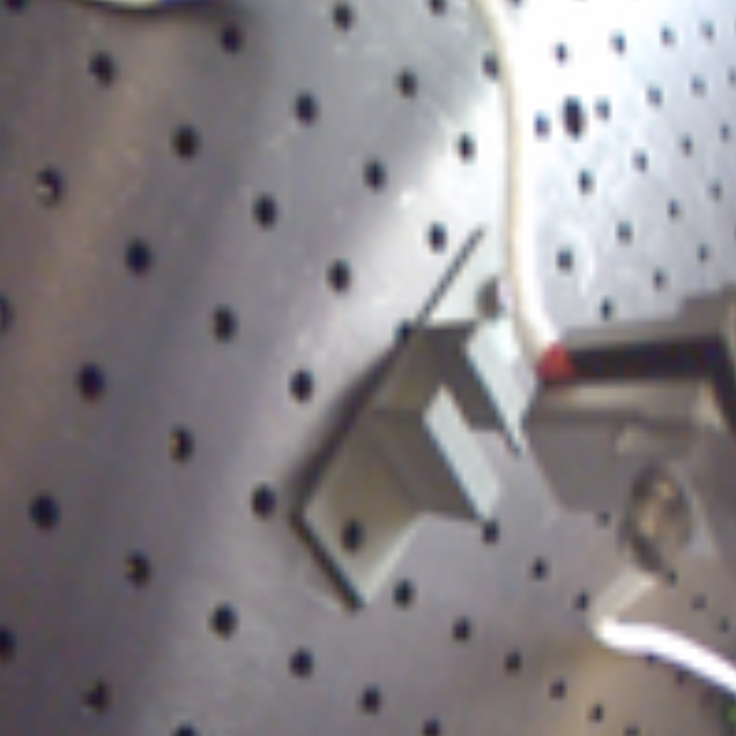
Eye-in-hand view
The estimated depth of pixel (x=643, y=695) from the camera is 284 mm.
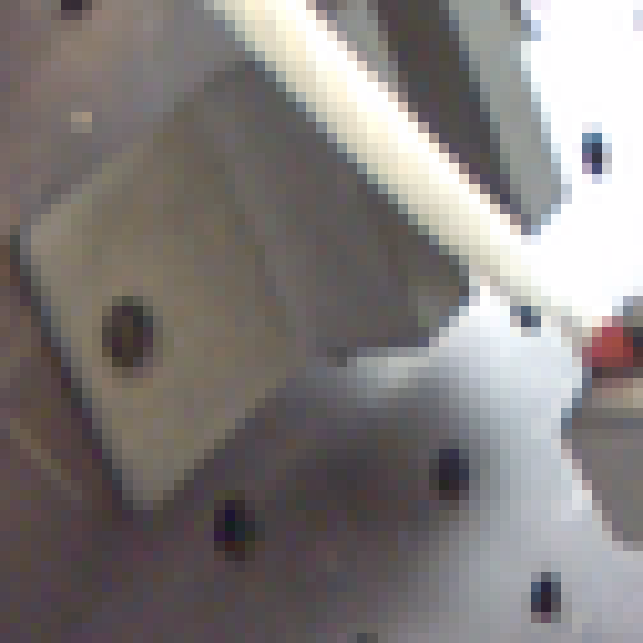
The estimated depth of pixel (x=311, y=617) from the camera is 141 mm.
